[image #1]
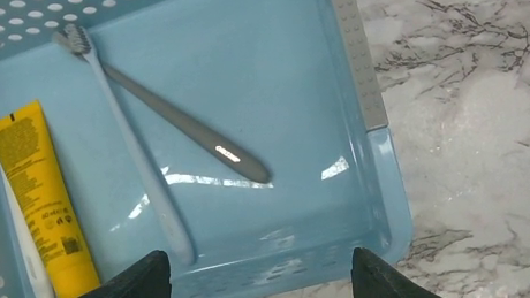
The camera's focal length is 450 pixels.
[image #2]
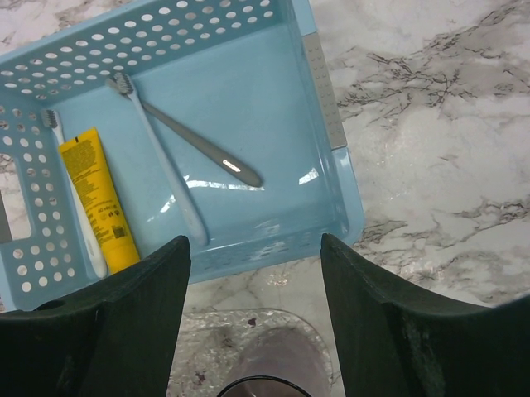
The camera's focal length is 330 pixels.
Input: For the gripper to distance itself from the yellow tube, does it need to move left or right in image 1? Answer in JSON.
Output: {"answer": "right"}
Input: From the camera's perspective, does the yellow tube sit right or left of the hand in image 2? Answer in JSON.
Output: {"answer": "left"}
